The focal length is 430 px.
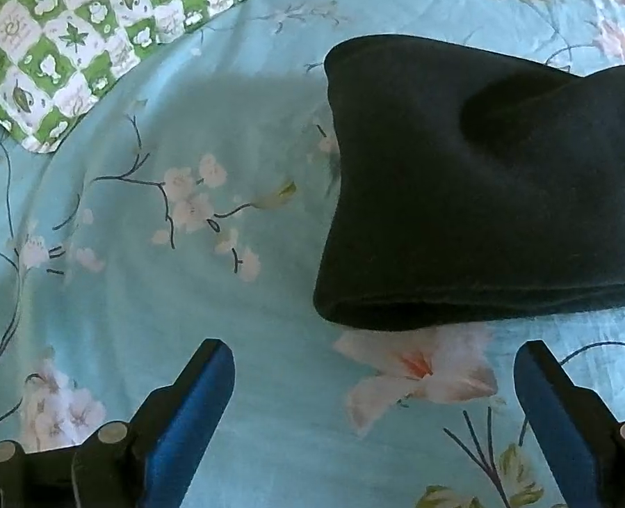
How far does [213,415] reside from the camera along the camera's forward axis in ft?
0.33

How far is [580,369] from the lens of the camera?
0.15 metres

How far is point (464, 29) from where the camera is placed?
34.2 centimetres

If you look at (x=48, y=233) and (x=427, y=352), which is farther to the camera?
(x=48, y=233)

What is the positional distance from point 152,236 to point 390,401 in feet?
0.48

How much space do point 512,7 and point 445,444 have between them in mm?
433

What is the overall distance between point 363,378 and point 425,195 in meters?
0.07

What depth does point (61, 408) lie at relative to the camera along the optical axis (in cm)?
15.6

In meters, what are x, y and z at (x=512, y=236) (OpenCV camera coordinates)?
(0.069, -0.006, 0.139)

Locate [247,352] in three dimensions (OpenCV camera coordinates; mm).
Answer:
(-28, 41, 175)

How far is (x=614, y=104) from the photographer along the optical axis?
15.4 centimetres

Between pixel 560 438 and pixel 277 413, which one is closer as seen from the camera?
pixel 560 438

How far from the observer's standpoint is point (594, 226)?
13.9 cm

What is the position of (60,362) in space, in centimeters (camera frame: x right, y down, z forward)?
(-11.8, 5.1, 17.0)

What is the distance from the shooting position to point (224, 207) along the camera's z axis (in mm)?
230

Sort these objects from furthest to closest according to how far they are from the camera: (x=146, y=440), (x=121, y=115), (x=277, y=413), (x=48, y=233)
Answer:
(x=121, y=115), (x=48, y=233), (x=277, y=413), (x=146, y=440)

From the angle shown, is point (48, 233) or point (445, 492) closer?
point (445, 492)

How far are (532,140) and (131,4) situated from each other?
1.203ft

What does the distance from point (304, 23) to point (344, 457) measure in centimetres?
36.9

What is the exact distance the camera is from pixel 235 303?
0.19 meters

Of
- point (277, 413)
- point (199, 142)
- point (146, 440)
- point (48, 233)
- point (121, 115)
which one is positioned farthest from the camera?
point (121, 115)

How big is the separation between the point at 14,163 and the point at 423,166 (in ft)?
1.01

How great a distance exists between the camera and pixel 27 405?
15.5 cm
